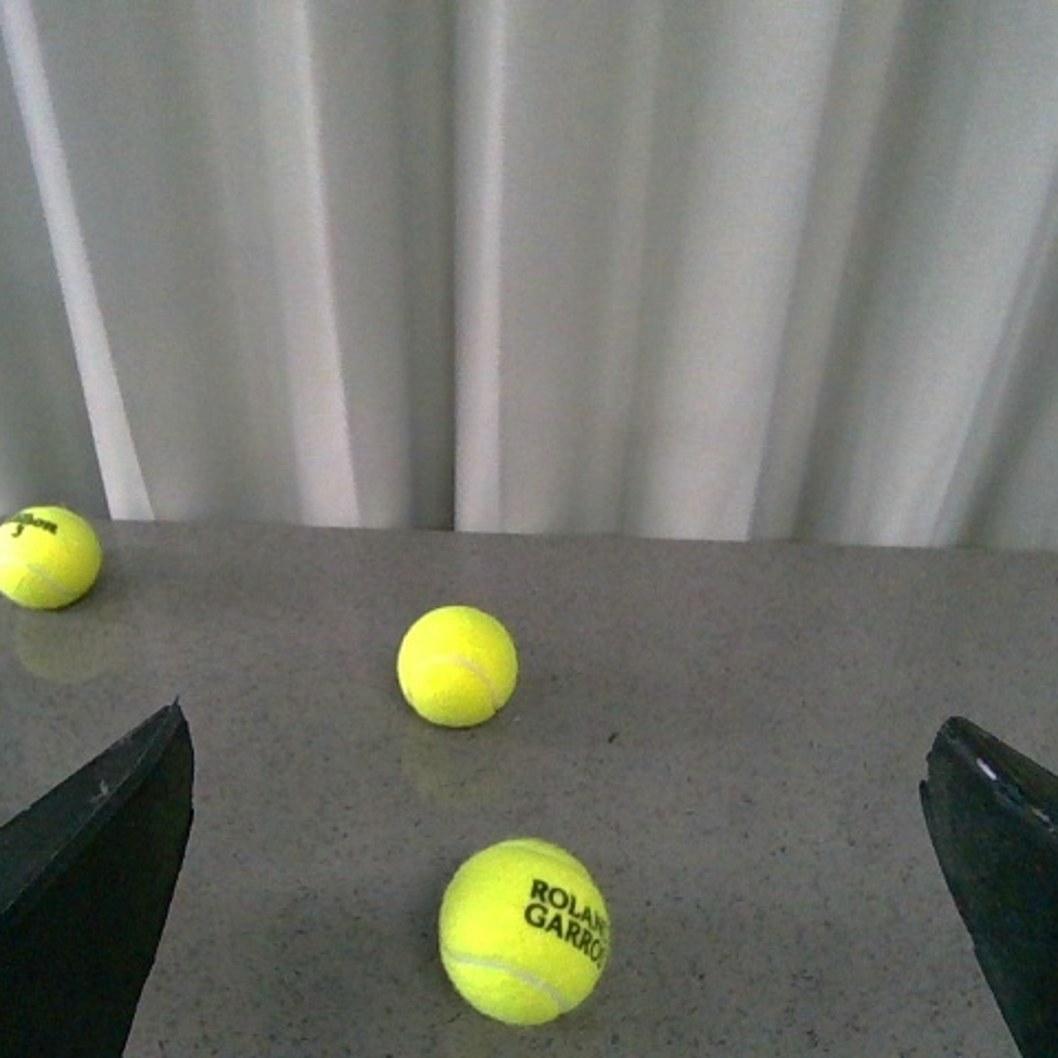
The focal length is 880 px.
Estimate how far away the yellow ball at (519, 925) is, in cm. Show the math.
True size ≈ 6.5 cm
Opposite edges: (482, 851), (563, 1012)
Size in the image = sqrt((563 - 482)^2 + (1012 - 851)^2) = 180 px
Depth = focal length * true size / size in the image = 880 * 6.5 / 180 = 31.8 cm
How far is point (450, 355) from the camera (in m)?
0.664
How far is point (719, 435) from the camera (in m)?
0.648
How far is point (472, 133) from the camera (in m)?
0.547
